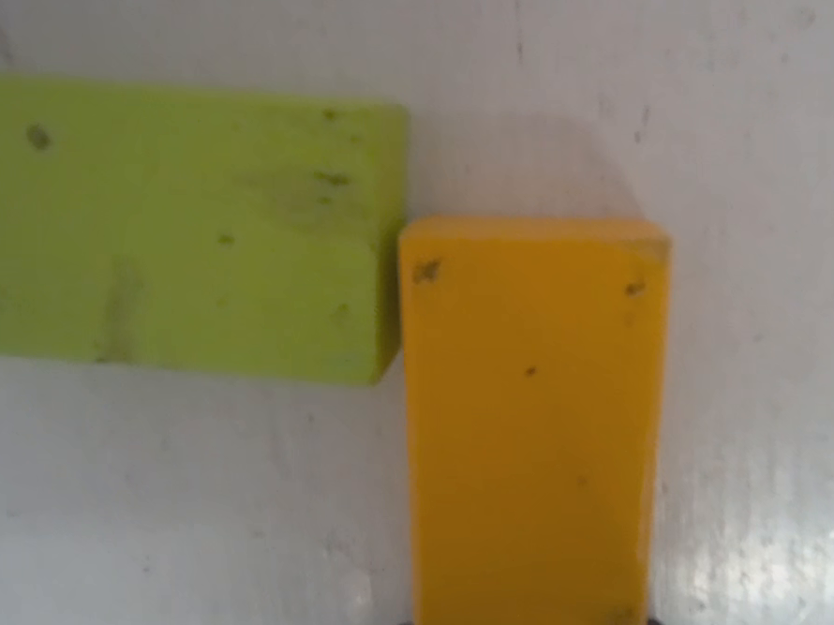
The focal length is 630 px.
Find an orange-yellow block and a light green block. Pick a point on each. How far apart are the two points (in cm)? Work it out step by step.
Orange-yellow block: at (534, 463), depth ≈ 7.1 cm
Light green block: at (107, 219), depth ≈ 6.8 cm
Offset across the image ≈ 5.3 cm
Depth offset = 7.1 - 6.8 = 0.3 cm
Distance = √(offset across the image² + depth offset²) = √(5.3² + 0.3²) = 5.3 cm
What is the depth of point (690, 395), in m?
0.08
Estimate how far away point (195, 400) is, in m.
0.09
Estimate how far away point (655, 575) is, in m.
0.09
